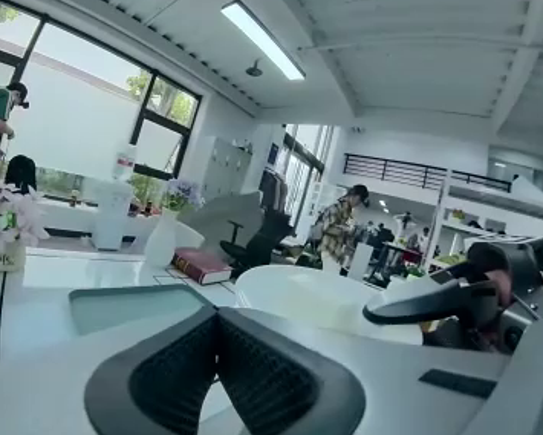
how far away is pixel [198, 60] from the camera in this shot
around 284.4 centimetres
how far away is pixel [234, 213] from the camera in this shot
around 342.7 centimetres
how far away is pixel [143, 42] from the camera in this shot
around 213.7 centimetres
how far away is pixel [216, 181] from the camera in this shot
around 340.9 centimetres
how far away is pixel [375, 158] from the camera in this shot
around 572.6 centimetres
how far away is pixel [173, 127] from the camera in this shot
around 325.6 centimetres
